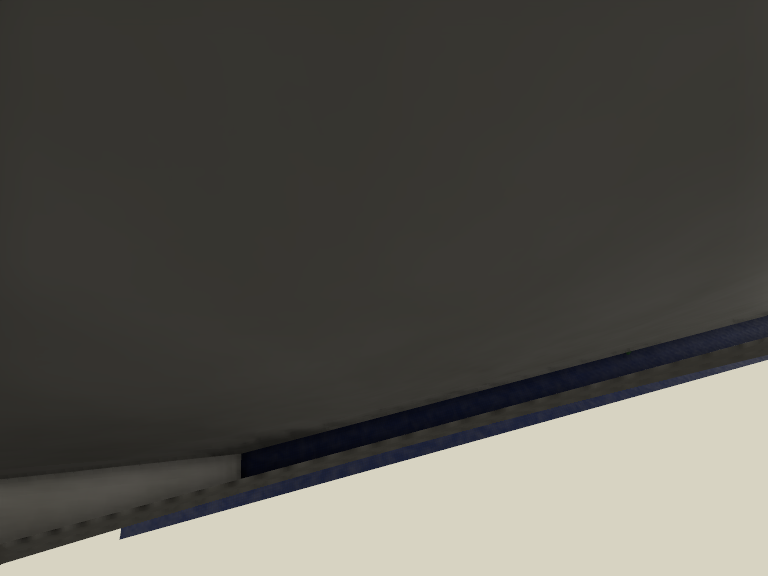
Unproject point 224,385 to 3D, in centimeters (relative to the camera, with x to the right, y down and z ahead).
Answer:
(-19.0, 11.6, 33.4)

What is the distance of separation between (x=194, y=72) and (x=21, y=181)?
0.235 feet

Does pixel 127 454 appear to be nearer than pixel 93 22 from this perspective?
No

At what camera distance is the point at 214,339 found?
0.731 feet

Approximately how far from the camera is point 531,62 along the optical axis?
0.317 ft

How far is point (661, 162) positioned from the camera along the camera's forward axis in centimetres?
16.1

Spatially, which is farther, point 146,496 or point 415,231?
point 146,496

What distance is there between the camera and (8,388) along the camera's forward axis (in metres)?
0.213

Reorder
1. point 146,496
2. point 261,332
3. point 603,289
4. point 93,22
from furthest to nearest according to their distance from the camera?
1. point 146,496
2. point 603,289
3. point 261,332
4. point 93,22

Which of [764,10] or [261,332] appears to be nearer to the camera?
[764,10]

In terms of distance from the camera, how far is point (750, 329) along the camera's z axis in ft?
4.909

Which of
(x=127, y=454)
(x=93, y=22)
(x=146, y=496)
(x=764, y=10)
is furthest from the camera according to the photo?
(x=146, y=496)

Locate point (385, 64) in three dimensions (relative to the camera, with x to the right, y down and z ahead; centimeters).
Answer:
(0.0, -6.9, 8.7)

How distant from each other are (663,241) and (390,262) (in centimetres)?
27.2

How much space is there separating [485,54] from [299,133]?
0.219 feet

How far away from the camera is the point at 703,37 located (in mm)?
103

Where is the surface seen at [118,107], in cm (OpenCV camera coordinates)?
(-7.6, -5.2, 8.1)

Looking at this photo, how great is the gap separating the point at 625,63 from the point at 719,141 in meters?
0.110

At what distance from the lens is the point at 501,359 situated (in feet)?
2.183

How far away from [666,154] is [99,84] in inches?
9.73

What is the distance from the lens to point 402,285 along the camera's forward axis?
218 millimetres

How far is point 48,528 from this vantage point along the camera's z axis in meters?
0.558

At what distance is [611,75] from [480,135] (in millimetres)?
51
